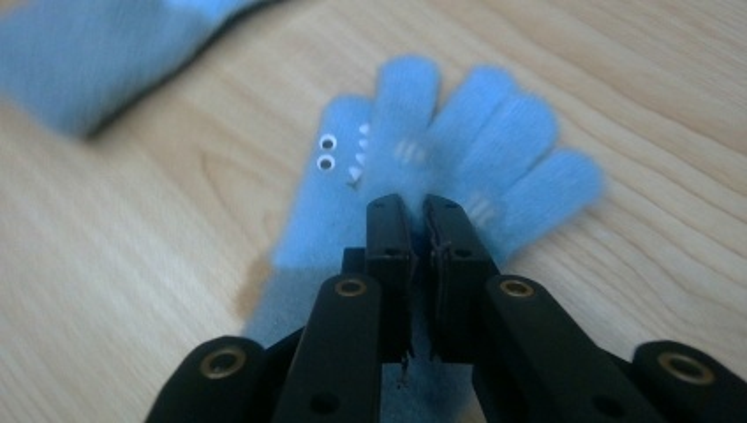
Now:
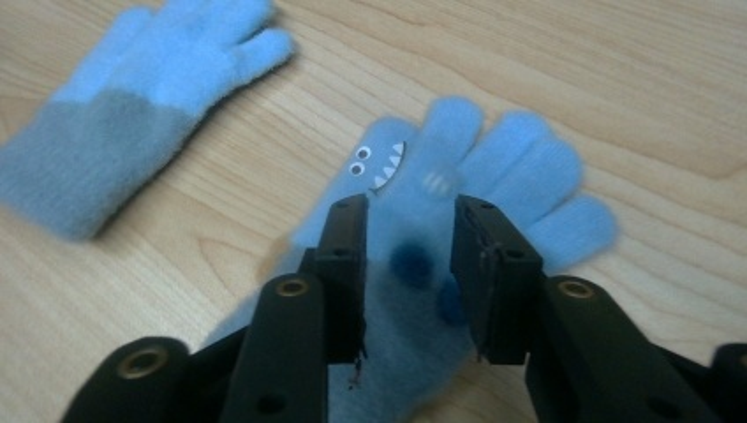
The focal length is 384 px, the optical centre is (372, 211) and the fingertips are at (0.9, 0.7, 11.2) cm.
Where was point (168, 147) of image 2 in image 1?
[181, 49]
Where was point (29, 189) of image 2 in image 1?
[19, 63]
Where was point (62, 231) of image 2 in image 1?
[51, 119]
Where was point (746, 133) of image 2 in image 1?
out of view
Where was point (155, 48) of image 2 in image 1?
out of view
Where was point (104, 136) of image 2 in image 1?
[111, 23]
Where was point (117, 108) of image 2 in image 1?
[128, 1]
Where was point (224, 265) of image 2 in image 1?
[227, 186]
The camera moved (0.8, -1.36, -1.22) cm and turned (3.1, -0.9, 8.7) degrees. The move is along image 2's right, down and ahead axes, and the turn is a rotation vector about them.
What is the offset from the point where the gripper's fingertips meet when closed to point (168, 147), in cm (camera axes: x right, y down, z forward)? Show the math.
Same point in image 1: (181, 49)
Lens distortion: small
With the camera's turn undone = (181, 49) rotated by (-3.1, 0.9, -8.7) degrees = (172, 103)
Shift in y = 103 - 147 = -44 px
Pixels from centre = 103 - 211 = -108 px
Depth = (focal length × move down - pixels from centre × move ahead) / shift = (384 × (-1.36) - (-108) × (-1.22)) / (-44) = (-522.24 - 131.76) / (-44) = -654 / (-44) = 14.9 cm
Right of the camera = (x - centre x) × depth / focal length = (168 - 372) × 14.9 / 384 = -7.9 cm
Down from the camera = (y - centre y) × depth / focal length = (147 - 211) × 14.9 / 384 = -2.5 cm
Offset = (right, down, depth) - fingertips = (-7.9, -2.5, 14.9) - (0.9, 0.7, 11.2) = (-8.8, -3.2, 3.7) cm
Between the fingers? no
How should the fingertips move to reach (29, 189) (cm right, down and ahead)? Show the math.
Same point in image 1: (19, 63)
Lens distortion: small
With the camera's turn undone = (19, 63) rotated by (-3.1, 0.9, -8.7) degrees = (19, 141)
Shift in y = 141 - 189 = -48 px
Pixels from centre = 141 - 211 = -70 px
Depth = (focal length × move down - pixels from centre × move ahead) / shift = (384 × (-1.36) - (-70) × (-1.22)) / (-48) = (-522.24 - 85.4) / (-48) = -607.64 / (-48) = 12.7 cm
Right of the camera = (x - centre x) × depth / focal length = (29 - 372) × 12.7 / 384 = -11.3 cm
Down from the camera = (y - centre y) × depth / focal length = (189 - 211) × 12.7 / 384 = -0.7 cm
Offset = (right, down, depth) - fingertips = (-11.3, -0.7, 12.7) - (0.9, 0.7, 11.2) = (-12.2, -1.4, 1.5) cm
Between the fingers? no
